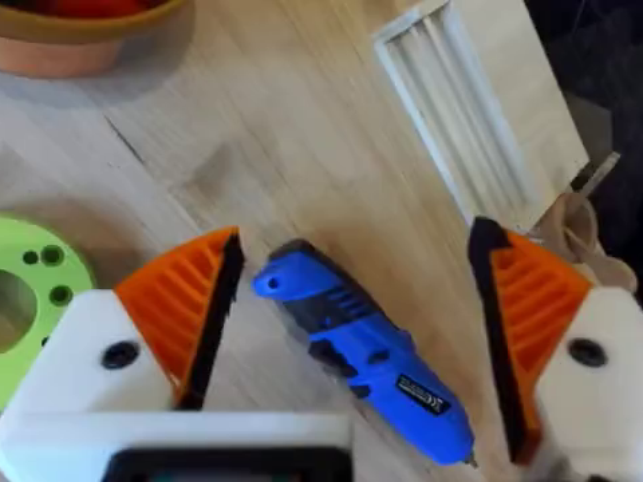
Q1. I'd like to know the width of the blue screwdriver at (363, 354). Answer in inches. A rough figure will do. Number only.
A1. 2

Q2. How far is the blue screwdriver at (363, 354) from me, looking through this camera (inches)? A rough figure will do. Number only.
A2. 12

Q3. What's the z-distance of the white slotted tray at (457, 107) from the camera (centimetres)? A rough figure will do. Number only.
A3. 38

